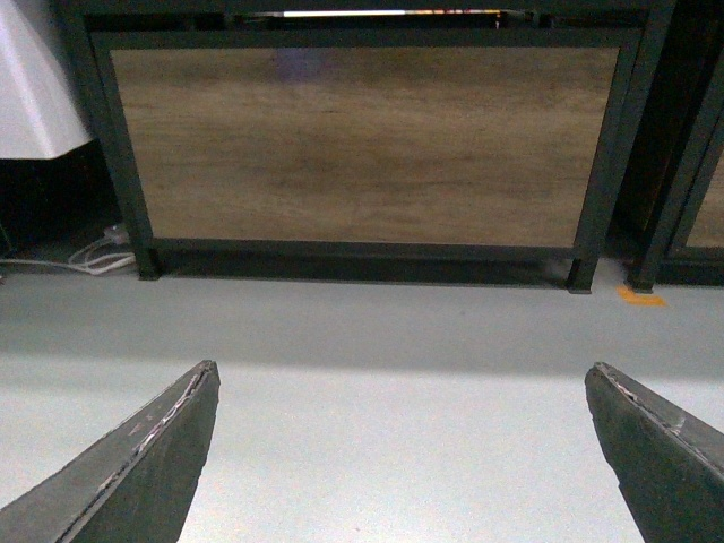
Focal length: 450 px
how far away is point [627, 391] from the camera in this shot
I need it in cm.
About 8.7 cm.

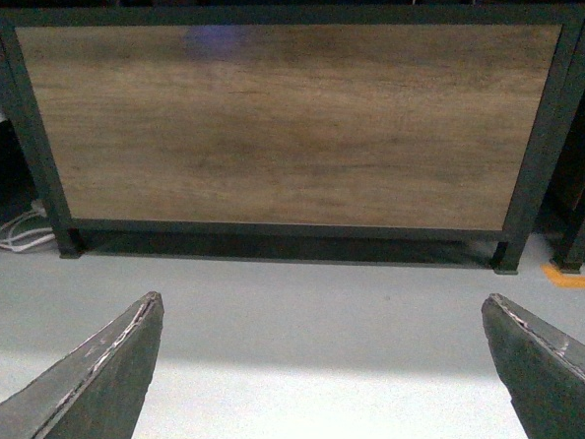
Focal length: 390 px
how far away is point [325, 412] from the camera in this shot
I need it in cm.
About 63.0 cm.

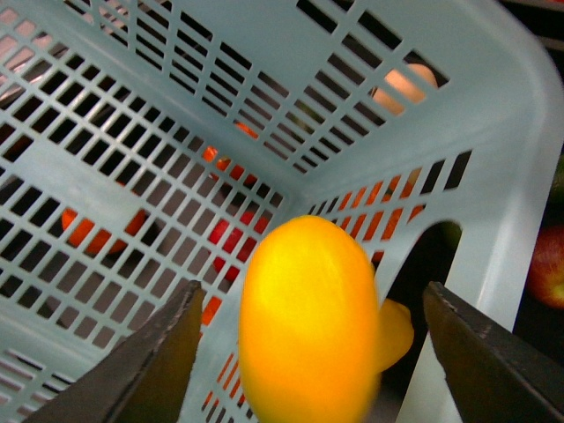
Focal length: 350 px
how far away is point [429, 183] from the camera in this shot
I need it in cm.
About 20.4 cm.

